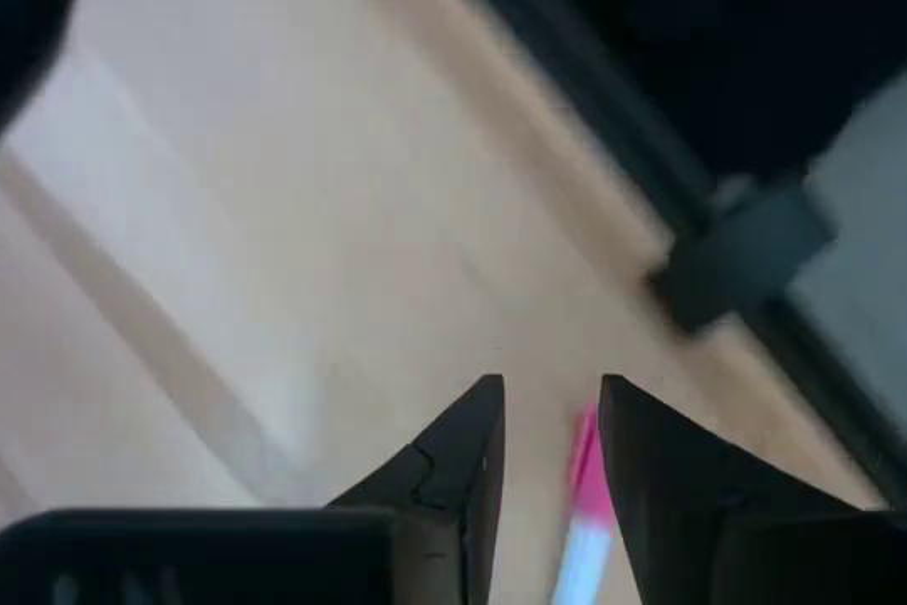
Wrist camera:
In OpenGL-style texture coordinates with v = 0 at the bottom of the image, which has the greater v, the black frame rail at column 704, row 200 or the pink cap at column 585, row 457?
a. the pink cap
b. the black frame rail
b

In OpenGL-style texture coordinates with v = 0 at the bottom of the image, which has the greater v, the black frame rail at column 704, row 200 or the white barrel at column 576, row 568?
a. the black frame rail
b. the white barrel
a

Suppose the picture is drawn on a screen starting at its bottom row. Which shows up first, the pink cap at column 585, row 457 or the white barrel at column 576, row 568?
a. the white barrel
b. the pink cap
a

